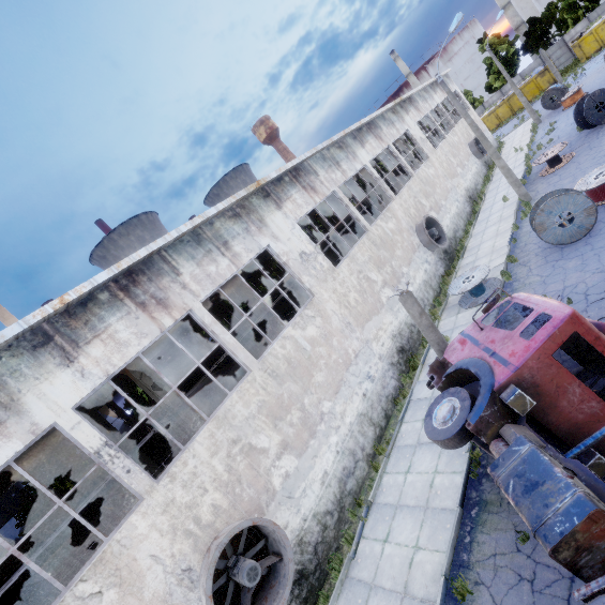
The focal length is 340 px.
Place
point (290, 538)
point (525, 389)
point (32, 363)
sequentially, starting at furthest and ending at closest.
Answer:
point (290, 538), point (32, 363), point (525, 389)

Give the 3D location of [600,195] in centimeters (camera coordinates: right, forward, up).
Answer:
(1252, 1386, 452)

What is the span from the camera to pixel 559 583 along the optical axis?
19.2ft

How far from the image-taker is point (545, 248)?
1441cm

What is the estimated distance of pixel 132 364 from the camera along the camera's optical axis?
11.3 meters

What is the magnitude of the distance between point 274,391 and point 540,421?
700cm

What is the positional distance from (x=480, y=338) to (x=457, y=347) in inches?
25.2

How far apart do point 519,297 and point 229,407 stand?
7.90 m

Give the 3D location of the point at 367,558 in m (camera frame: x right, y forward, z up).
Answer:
(1.74, 9.11, -6.77)

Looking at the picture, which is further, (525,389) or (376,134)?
(376,134)

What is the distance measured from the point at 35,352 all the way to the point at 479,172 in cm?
3371

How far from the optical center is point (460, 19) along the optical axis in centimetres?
1652

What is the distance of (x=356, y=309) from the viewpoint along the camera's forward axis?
563 inches

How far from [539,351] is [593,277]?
7.47 metres

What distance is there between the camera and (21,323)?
7586 mm

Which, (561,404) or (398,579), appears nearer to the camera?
(561,404)

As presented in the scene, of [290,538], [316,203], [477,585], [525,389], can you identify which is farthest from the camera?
[316,203]

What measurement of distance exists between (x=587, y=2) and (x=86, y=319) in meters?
66.5

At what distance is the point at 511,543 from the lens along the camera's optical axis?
6.87 metres

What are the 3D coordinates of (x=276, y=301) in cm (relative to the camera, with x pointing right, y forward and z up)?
(-241, 3284, 14)

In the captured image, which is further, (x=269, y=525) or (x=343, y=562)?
(x=343, y=562)

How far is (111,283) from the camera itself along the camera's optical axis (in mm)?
9315

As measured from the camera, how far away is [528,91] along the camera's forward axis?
145ft
